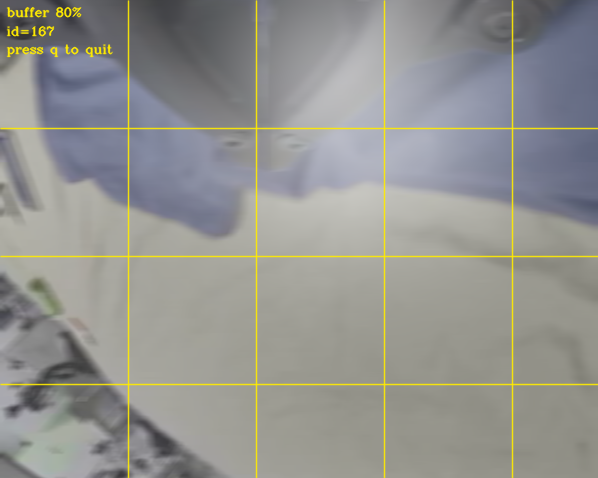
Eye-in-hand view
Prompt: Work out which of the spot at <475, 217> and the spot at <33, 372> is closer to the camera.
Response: the spot at <475, 217>

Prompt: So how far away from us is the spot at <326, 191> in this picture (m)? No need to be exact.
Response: approx. 0.20 meters

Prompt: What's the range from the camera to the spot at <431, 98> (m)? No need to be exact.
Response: approx. 0.14 meters

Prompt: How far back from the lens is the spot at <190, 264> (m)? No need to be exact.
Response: approx. 0.32 meters

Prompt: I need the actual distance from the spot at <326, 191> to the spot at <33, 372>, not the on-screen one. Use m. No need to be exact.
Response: approx. 5.04 meters

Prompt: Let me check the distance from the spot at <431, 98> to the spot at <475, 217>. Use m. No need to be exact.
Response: approx. 0.06 meters

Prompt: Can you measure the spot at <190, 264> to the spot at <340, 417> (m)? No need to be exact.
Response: approx. 0.22 meters

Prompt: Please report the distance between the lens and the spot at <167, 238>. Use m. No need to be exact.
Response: approx. 0.32 meters

